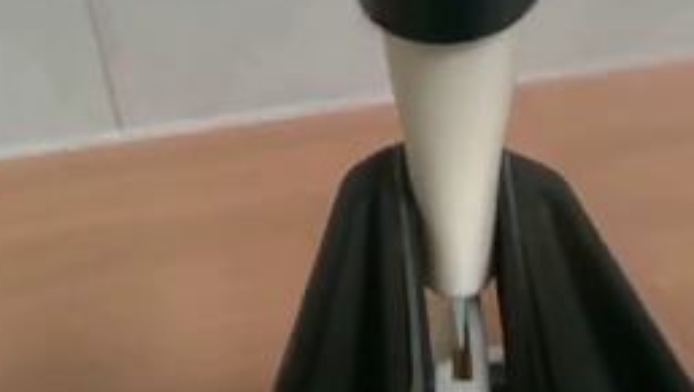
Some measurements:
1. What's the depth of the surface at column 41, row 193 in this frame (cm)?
approx. 59.5 centimeters
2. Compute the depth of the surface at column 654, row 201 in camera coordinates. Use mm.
approx. 547 millimeters
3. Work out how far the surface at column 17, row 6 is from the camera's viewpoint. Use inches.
approx. 23.6 inches
